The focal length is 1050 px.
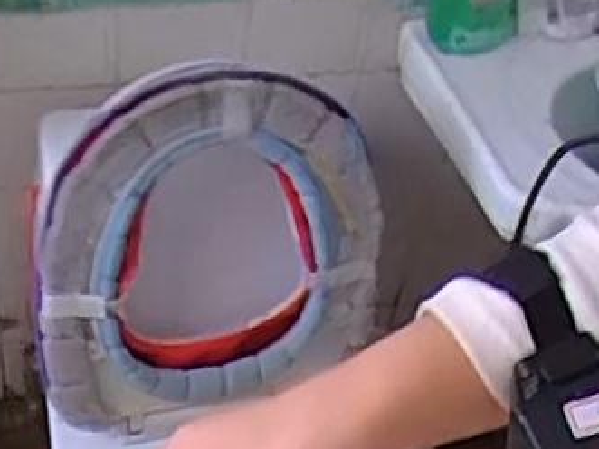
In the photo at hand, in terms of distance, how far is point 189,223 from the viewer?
1025 mm

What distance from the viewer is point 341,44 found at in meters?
1.307

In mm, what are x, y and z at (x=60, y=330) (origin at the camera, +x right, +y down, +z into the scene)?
(-238, 106, 1028)

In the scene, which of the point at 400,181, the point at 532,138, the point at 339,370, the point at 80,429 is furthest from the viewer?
the point at 400,181

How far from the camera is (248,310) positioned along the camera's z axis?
3.650 feet

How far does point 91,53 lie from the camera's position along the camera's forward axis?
47.97 inches

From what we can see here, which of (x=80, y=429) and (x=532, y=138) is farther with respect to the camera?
(x=532, y=138)

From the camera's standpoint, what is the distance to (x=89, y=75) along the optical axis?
4.083 feet

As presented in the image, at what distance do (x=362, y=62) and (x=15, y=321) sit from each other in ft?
1.986

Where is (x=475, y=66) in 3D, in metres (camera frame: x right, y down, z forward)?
(0.201, -0.182, 1.239)

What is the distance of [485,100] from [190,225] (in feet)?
1.301

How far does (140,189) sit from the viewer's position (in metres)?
0.977

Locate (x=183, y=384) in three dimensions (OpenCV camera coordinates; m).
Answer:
(-0.126, 0.174, 1.130)

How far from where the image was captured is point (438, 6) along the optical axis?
1.256 m

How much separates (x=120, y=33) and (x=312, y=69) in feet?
0.805

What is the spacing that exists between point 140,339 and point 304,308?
185mm

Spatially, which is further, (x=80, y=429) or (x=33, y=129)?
(x=33, y=129)

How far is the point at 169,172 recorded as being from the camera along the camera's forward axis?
0.981 meters

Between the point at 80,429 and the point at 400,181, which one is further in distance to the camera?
the point at 400,181

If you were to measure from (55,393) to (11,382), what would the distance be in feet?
1.643

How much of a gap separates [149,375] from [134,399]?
0.104 feet

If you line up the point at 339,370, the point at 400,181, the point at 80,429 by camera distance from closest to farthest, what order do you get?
the point at 339,370 → the point at 80,429 → the point at 400,181

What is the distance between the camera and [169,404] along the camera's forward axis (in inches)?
44.74
